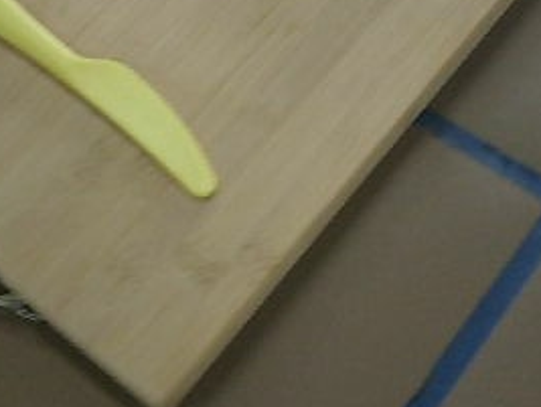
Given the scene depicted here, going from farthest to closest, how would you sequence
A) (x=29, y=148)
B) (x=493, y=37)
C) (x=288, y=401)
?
(x=493, y=37) → (x=29, y=148) → (x=288, y=401)

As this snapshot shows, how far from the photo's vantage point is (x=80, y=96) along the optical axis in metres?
0.39

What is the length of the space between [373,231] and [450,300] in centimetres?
4.0

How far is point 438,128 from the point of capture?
393 millimetres

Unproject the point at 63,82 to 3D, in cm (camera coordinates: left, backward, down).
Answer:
(8.8, -39.7, -5.2)

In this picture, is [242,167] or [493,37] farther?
[493,37]

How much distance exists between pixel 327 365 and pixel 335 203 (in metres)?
0.06

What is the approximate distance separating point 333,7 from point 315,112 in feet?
0.16

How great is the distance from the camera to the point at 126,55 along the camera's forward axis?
1.298ft

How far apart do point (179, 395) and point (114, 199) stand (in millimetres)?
80

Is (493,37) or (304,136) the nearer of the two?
(304,136)

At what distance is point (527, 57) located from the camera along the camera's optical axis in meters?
0.40

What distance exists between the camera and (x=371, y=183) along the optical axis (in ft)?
1.26

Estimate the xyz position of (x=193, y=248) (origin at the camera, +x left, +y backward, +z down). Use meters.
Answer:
(0.030, -0.365, 0.017)

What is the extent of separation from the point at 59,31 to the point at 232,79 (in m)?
0.08

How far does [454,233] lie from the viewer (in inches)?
14.79

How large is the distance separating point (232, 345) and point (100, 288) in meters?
0.06

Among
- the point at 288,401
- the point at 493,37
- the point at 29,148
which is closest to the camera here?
the point at 288,401

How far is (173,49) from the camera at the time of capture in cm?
39.5

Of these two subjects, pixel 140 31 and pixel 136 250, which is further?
pixel 140 31

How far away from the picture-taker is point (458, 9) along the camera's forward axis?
0.40m

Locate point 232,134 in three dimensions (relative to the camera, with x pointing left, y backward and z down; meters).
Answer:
(0.016, -0.379, -0.028)

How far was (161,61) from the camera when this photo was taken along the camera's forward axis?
15.49 inches
